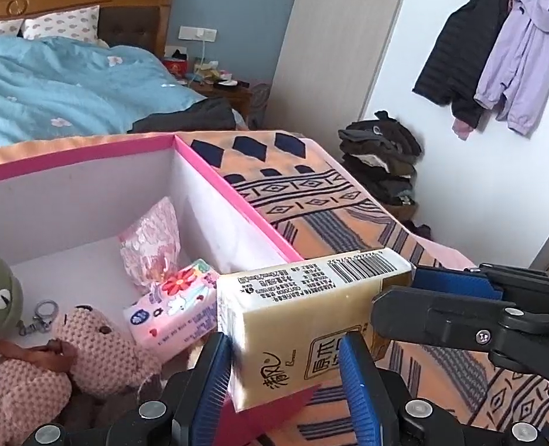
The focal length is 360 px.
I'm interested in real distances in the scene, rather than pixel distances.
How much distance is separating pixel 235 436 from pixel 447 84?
159.6cm

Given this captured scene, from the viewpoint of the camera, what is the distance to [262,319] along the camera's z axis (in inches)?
4.20

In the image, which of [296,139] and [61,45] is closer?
[296,139]

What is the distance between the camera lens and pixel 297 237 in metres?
0.425

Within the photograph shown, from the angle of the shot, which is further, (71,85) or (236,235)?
(71,85)

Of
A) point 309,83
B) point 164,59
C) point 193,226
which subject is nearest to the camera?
point 193,226

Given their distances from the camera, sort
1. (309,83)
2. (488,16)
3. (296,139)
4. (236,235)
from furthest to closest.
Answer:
(309,83) > (488,16) > (296,139) > (236,235)

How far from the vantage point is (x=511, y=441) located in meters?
0.056

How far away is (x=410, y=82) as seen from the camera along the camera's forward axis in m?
1.620

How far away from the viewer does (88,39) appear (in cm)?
145.8

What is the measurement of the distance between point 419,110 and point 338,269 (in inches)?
68.04

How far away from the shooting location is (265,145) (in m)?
0.601

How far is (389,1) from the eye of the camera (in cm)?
158.8

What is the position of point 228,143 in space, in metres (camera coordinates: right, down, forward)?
(-0.074, -0.128, 0.570)

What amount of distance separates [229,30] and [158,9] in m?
0.522

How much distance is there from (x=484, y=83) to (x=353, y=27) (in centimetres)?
94.1

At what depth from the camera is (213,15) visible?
1.967m

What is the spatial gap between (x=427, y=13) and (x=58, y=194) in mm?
1815

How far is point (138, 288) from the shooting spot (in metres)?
0.292

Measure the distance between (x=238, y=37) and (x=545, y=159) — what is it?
190.2 centimetres

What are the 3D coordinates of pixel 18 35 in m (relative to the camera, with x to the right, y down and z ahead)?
(-1.291, -0.974, 1.301)

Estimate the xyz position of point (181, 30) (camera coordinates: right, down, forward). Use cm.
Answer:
(-56.7, -118.1, 192.9)
